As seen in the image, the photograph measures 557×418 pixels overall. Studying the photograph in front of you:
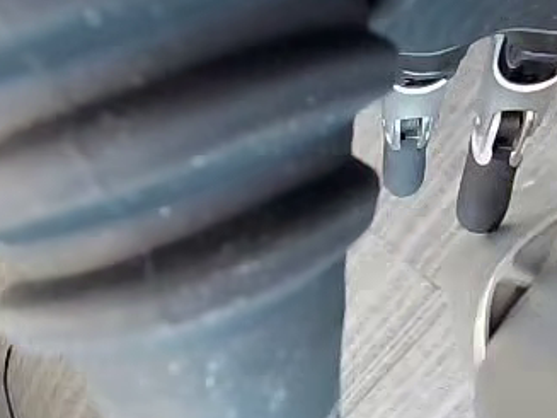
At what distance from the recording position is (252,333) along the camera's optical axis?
0.05 meters

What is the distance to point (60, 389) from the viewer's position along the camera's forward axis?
3.317ft

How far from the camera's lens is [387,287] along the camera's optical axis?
0.63m

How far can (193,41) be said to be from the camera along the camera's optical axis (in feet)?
0.15

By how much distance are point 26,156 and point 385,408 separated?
0.68 m

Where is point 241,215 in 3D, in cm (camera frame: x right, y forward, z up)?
(-0.4, 5.0, -0.1)

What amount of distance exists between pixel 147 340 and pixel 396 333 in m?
0.62

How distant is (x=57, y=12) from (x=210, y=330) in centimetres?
3.0

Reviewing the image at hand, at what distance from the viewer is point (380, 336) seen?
2.100 feet

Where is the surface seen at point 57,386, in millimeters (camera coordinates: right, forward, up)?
(-455, 1015, -365)

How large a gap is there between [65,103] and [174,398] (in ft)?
0.10

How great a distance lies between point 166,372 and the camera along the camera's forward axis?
5.0 centimetres

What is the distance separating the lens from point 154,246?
0.05 metres

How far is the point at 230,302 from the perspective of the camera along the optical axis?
0.159 feet

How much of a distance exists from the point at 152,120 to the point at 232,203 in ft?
0.04

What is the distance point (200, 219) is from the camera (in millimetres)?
48

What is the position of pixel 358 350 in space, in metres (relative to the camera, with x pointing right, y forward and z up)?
(0.105, 0.658, -0.185)
